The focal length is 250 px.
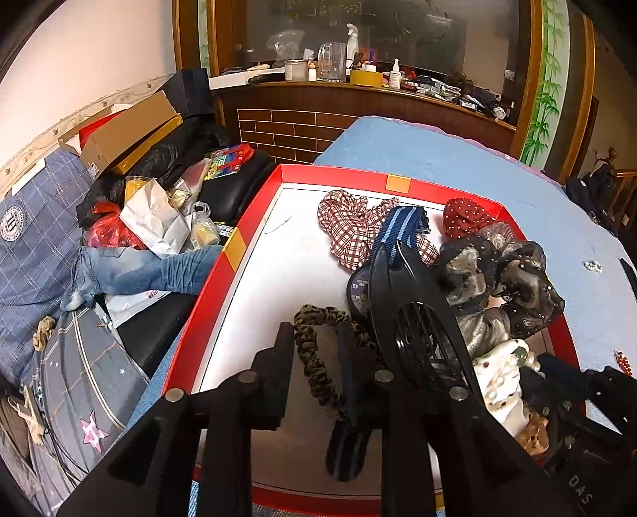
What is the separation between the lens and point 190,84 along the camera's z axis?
2.516 ft

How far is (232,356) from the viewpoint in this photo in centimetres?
13.2

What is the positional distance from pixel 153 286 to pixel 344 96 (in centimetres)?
83.2

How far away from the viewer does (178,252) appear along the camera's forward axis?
61.5cm

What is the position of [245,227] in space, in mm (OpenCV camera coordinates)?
(-54, -29, 179)

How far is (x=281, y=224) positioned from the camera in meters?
0.210

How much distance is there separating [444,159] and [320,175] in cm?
29.1

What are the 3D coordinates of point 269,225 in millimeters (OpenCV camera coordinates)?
(-41, -36, 209)

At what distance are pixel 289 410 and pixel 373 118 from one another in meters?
0.654

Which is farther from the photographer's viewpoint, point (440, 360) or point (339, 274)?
point (339, 274)

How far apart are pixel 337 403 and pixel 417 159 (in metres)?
0.392

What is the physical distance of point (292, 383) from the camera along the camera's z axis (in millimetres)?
124

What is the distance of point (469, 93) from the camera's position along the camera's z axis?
0.546 m

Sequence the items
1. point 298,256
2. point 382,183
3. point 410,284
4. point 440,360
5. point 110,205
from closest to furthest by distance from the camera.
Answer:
1. point 440,360
2. point 410,284
3. point 298,256
4. point 382,183
5. point 110,205

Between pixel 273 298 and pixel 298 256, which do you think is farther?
pixel 298 256

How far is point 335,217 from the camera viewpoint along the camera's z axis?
17.7cm

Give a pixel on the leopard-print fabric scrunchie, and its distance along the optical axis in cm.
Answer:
(314, 358), 12.6 cm

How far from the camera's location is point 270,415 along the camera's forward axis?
6.3cm
